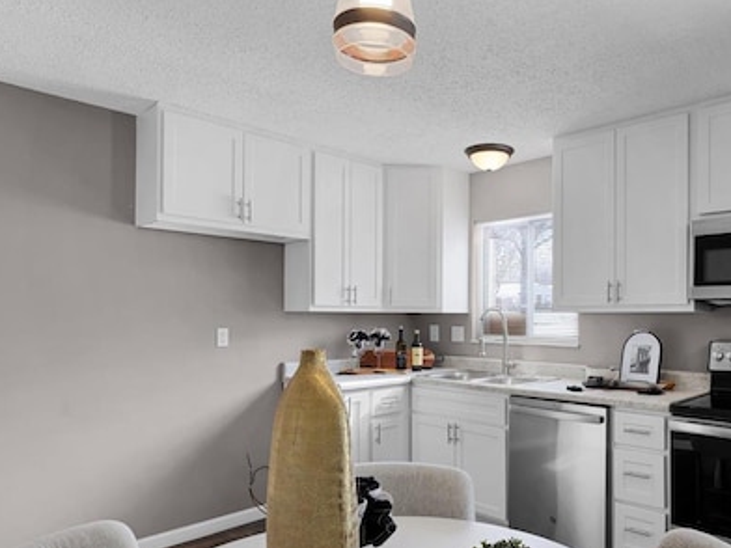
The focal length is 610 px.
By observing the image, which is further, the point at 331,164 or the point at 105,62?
the point at 331,164

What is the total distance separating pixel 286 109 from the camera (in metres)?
3.29

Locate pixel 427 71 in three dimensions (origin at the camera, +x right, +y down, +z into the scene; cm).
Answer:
(28, -87, 271)

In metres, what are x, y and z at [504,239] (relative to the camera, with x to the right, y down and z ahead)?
(1.01, -0.25, 4.36)

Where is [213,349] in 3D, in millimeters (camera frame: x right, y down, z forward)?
(-876, 453, 3748)

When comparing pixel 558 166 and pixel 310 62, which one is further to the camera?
pixel 558 166

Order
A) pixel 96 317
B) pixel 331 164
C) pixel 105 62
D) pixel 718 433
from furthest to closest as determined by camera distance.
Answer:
pixel 331 164
pixel 96 317
pixel 105 62
pixel 718 433

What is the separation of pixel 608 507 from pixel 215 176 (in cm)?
266

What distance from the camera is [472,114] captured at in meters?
3.20

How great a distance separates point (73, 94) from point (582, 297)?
109 inches

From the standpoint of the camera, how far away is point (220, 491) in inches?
148

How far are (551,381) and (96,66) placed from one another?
289cm

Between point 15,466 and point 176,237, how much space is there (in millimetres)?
1371

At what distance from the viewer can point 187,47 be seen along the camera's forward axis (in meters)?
2.62

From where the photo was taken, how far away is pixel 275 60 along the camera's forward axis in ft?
8.84

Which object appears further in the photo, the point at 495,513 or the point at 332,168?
the point at 332,168

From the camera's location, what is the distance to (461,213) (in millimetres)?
4432

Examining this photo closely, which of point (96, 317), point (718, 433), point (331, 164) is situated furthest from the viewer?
point (331, 164)

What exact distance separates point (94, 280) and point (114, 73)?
104cm

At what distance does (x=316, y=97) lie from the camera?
311cm

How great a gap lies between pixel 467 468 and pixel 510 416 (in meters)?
0.48

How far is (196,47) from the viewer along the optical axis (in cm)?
261

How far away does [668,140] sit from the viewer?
117 inches
